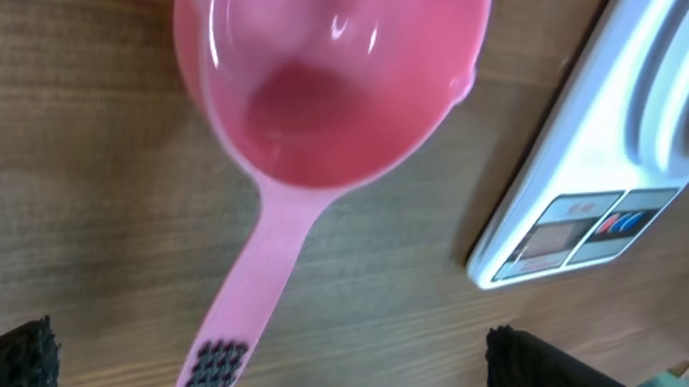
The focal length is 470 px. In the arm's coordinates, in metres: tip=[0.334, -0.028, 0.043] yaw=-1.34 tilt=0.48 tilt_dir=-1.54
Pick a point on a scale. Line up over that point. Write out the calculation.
Scale: at (608, 169)
Spot straight below the gripper: (231, 271)
Gap right in the image ≈ 0.187 m
Gap up in the image ≈ -0.025 m, ignoring height (the point only appears above the landing spot because of the viewpoint)
Image right, in the arm's axes = (cos(yaw), sin(yaw)) = (cos(-1.34), sin(-1.34)) = (0.229, -0.973)
Image up, in the arm's axes = (-sin(yaw), cos(yaw)) = (0.973, 0.229)
Move = gap right * image right + gap up * image up = 0.187 * (0.229, -0.973) + (-0.025) * (0.973, 0.229) = (0.018, -0.188) m
Goal = tip + move = (0.334, -0.028) + (0.018, -0.188) = (0.352, -0.216) m
Length of the move = sqrt(0.018^2 + (-0.188)^2) = 0.189 m
Lined up before the move (within 0.02 m)? 0.189 >= 0.02, so no
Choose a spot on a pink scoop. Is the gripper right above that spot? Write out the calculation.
Pink scoop: at (331, 13)
Spot straight below the gripper: (231, 271)
Gap right in the image ≈ 0.042 m
Gap up in the image ≈ 0.053 m
Image right, in the arm's axes = (cos(yaw), sin(yaw)) = (cos(-1.34), sin(-1.34)) = (0.229, -0.973)
Image up, in the arm's axes = (-sin(yaw), cos(yaw)) = (0.973, 0.229)
Move = gap right * image right + gap up * image up = 0.042 * (0.229, -0.973) + 0.053 * (0.973, 0.229) = (0.061, -0.029) m
Goal = tip + move = (0.334, -0.028) + (0.061, -0.029) = (0.395, -0.057) m
Length of the move = sqrt(0.061^2 + (-0.029)^2) = 0.068 m
Lined up (within 0.02 m)? 0.068 >= 0.02, so no
